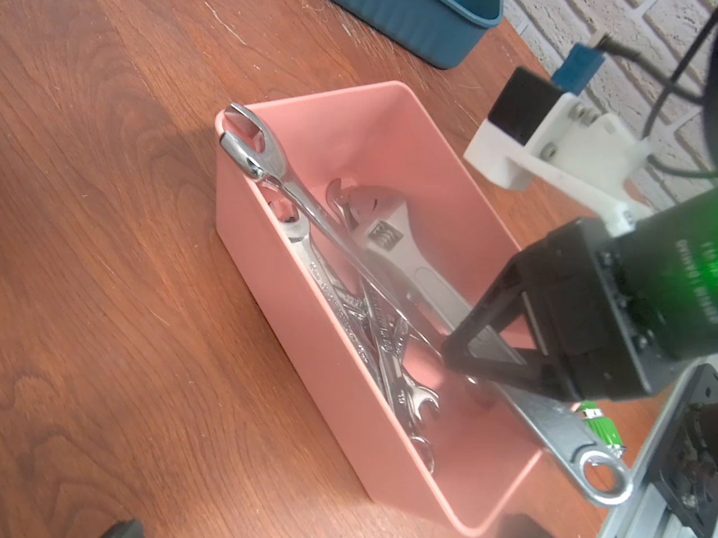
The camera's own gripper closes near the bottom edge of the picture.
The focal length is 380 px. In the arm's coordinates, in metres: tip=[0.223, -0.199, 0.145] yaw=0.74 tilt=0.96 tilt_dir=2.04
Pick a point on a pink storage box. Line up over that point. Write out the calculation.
Pink storage box: at (364, 136)
Spot straight below the gripper: (238, 511)
Gap right in the image ≈ 0.064 m
Gap up in the image ≈ 0.244 m
Image right, in the arm's axes = (cos(yaw), sin(yaw)) = (cos(0.74), sin(0.74)) = (0.738, 0.674)
Image up, in the arm's axes = (-sin(yaw), cos(yaw)) = (-0.674, 0.738)
Move = gap right · image right + gap up · image up = 0.064 · (0.738, 0.674) + 0.244 · (-0.674, 0.738) = (-0.117, 0.223) m
New position = tip + move = (0.223, -0.199) + (-0.117, 0.223) = (0.106, 0.024) m
Length of the move = √((-0.117)² + 0.223²) = 0.252 m
Already lined up (within 0.02 m)? 0.252 ≥ 0.02, so no
